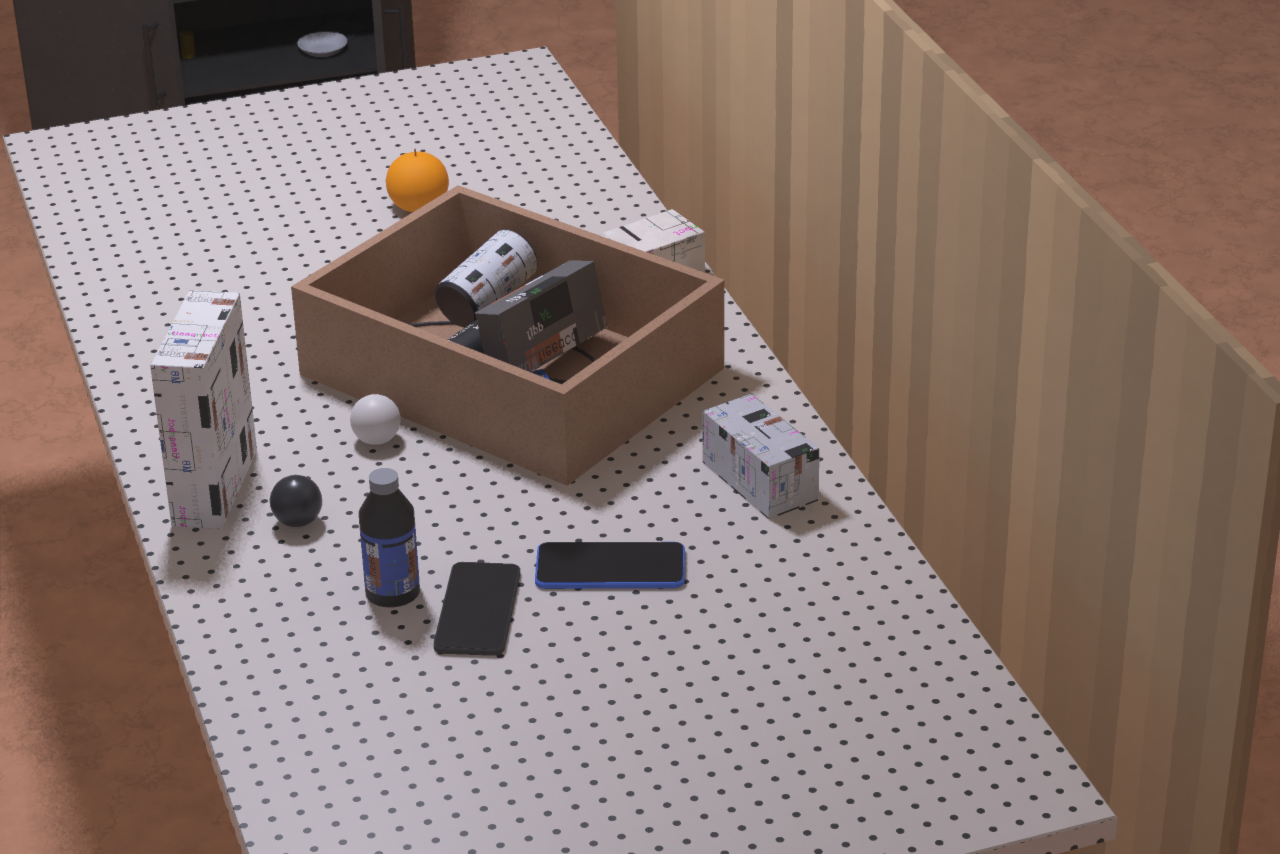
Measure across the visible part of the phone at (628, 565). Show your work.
Physical size ≈ 15.6 cm
Endpoints: (536, 565), (684, 565)
Size in the image = 684 - 536 = 148 px
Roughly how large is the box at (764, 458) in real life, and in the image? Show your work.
Physical size ≈ 15.7 cm
Endpoints: (707, 409), (814, 501)
Size in the image = √((814 - 707)² + (501 - 409)²) = 141 px
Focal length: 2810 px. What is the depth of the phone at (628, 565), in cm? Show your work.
Depth = focal length × physical size / size in the image = 2810 × 15.6 / 148 = 296.2 cm
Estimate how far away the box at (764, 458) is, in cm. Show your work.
Depth = focal length × physical size / size in the image = 2810 × 15.7 / 141 = 312.9 cm
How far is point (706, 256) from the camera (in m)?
3.874
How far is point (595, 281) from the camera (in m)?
3.312
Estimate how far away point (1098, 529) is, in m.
2.809
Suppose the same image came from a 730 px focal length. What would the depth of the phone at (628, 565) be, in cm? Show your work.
Depth = focal length × physical size / size in the image = 730 × 15.6 / 148 = 76.9 cm
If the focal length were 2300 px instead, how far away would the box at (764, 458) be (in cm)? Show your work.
Depth = focal length × physical size / size in the image = 2300 × 15.7 / 141 = 256.1 cm
